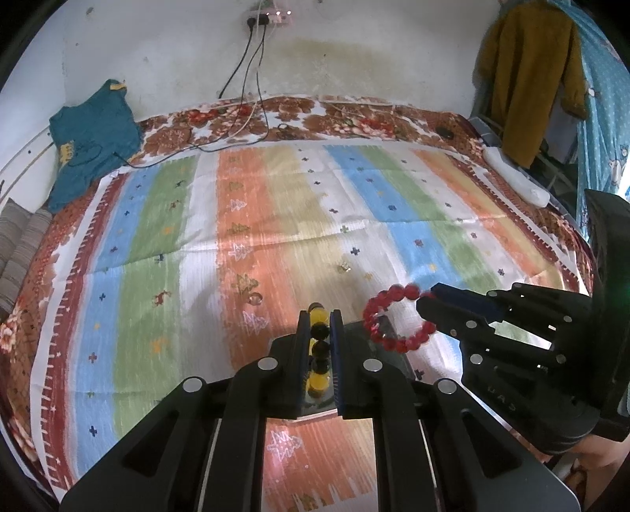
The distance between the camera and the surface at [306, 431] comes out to 22.3 centimetres.
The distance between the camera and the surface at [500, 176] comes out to 81.0 centimetres.
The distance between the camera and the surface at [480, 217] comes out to 56.8 centimetres.
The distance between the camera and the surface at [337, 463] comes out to 19.6 centimetres.
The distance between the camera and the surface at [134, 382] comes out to 21.6 centimetres.
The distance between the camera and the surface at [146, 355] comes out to 24.7 centimetres.
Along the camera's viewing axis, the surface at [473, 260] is 44.8 centimetres out.
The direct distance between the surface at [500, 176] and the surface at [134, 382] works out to 131.7 centimetres.
